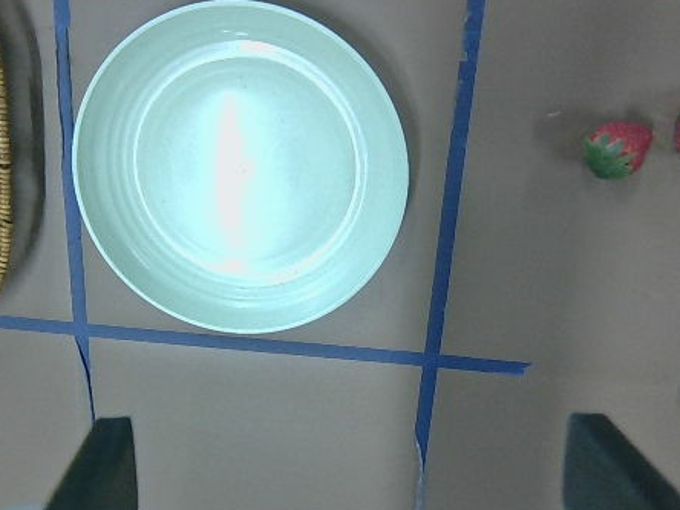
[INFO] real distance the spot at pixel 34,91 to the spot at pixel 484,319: 12 in
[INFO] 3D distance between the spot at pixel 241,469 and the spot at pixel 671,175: 13 in
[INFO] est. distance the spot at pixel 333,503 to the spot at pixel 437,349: 6 in
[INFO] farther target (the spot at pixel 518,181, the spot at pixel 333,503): The spot at pixel 333,503
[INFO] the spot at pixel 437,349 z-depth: 19 in
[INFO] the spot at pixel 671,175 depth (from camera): 17 in
